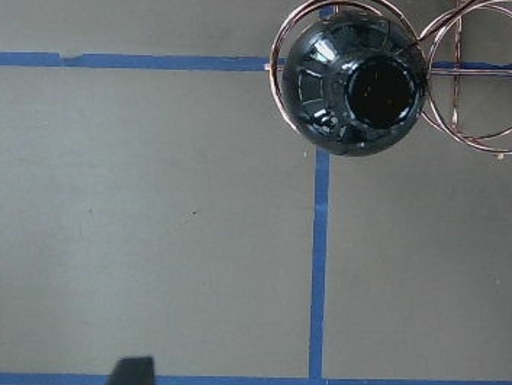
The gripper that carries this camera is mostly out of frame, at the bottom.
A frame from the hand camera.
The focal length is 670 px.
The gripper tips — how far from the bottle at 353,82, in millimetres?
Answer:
Around 98 millimetres.
